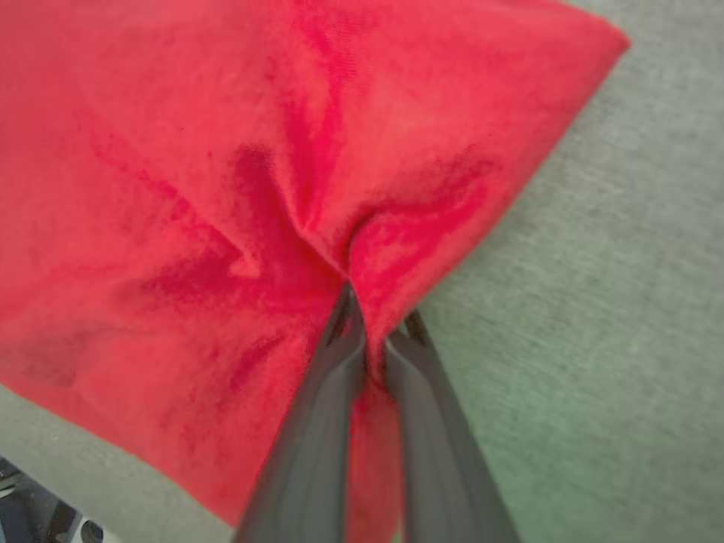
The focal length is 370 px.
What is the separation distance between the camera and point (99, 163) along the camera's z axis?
11.8 cm

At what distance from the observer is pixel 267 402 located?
10.4 centimetres

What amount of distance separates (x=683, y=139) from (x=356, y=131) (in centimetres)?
8.6

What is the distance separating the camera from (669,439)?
9.2 cm

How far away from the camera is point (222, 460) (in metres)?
0.107

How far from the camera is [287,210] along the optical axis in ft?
0.335

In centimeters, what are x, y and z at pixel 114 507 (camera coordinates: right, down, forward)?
(-8.0, 7.6, 11.7)

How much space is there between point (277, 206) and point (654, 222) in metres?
0.100

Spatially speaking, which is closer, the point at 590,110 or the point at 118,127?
the point at 590,110

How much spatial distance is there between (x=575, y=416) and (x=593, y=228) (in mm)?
50

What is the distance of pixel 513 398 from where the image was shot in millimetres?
97

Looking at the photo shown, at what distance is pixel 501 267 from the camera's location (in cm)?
9.6

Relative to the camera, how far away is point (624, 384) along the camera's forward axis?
0.093 metres

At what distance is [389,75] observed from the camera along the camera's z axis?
0.099 meters

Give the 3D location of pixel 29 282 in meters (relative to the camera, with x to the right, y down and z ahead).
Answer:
(-0.113, 0.004, 0.123)

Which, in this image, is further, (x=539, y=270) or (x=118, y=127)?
(x=118, y=127)

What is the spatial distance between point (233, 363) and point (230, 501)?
4.0 centimetres

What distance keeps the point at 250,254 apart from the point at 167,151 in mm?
41

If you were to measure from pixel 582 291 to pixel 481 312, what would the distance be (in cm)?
2.6

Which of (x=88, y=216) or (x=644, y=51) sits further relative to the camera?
(x=88, y=216)

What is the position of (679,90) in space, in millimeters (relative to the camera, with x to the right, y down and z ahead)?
(84, -48, 91)
